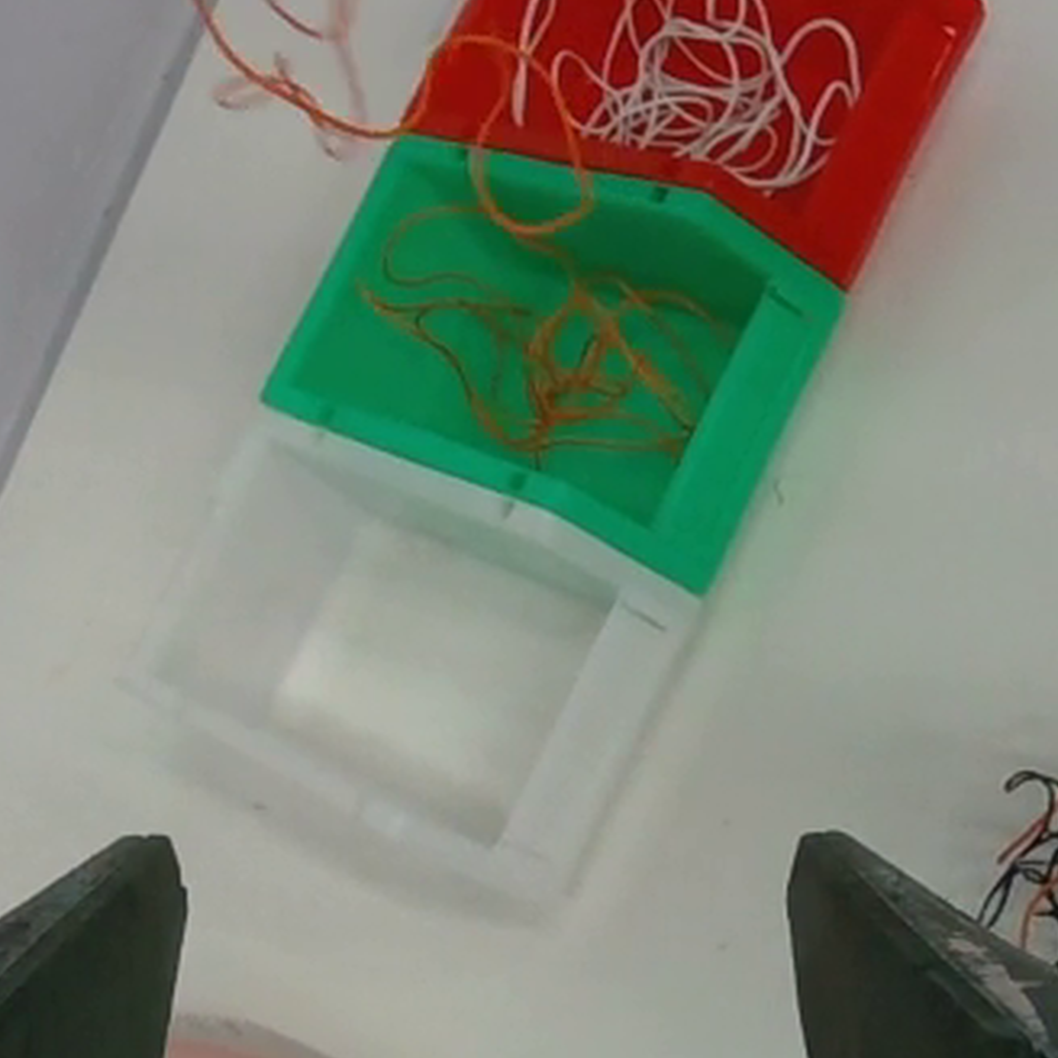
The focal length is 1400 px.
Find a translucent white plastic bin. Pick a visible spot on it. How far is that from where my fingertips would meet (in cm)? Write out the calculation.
Where the fingertips would meet: at (482, 857), depth ≈ 14.9 cm
Translucent white plastic bin: at (414, 646), depth ≈ 56.7 cm
Ahead = object depth - fingertip depth = 56.7 - 14.9 = 41.8 cm
Right of the fingertips ≈ -3.3 cm
Down from the fingertips ≈ -3.3 cm
Total distance = √(ahead² + right² + down²) = √(41.8² + (-3.3)² + (-3.3)²) = 42.1 cm
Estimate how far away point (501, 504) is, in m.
0.48
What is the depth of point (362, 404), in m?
0.55
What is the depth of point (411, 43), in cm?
66.1
